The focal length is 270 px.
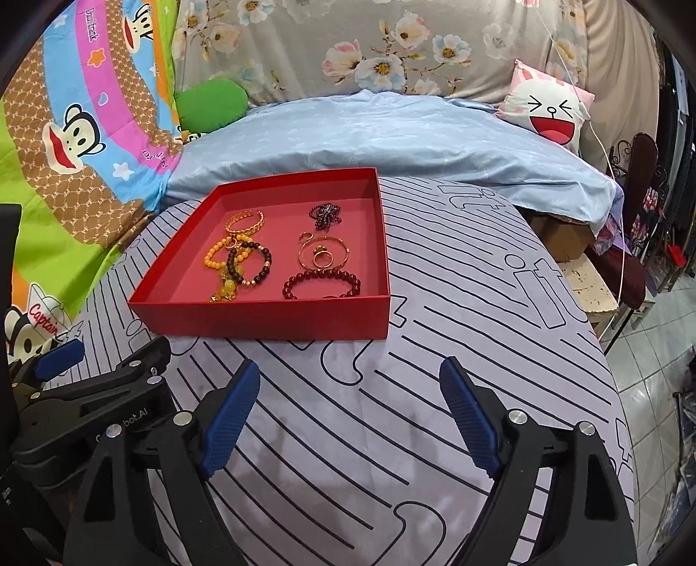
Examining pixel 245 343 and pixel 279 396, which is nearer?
pixel 279 396

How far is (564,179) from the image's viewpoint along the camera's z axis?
42.7 centimetres

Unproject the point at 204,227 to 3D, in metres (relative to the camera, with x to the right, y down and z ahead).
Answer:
(-0.202, -0.091, 0.329)

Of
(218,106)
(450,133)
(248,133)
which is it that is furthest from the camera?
(218,106)

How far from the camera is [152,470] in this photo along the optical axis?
135 mm

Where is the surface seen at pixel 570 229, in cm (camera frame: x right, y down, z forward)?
(55.1, -15.8, 49.0)

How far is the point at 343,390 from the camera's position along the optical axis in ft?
0.61

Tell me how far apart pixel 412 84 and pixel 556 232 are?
0.94 m

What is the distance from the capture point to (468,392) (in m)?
0.08

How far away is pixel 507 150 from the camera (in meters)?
0.47

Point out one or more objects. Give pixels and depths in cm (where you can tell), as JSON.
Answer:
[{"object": "red tray", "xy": [261, 320], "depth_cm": 19.6}, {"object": "ring", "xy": [324, 253]}, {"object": "dark red bead bracelet", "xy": [322, 283]}, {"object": "smiling pillow", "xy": [553, 113]}]

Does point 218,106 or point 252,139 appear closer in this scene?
point 252,139

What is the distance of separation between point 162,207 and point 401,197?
1.774 ft

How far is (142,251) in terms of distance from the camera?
35.0 centimetres

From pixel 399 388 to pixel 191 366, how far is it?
0.18 m

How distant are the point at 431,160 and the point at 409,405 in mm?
458

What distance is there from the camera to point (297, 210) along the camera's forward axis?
0.36m

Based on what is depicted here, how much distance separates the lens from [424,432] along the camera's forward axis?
0.16m
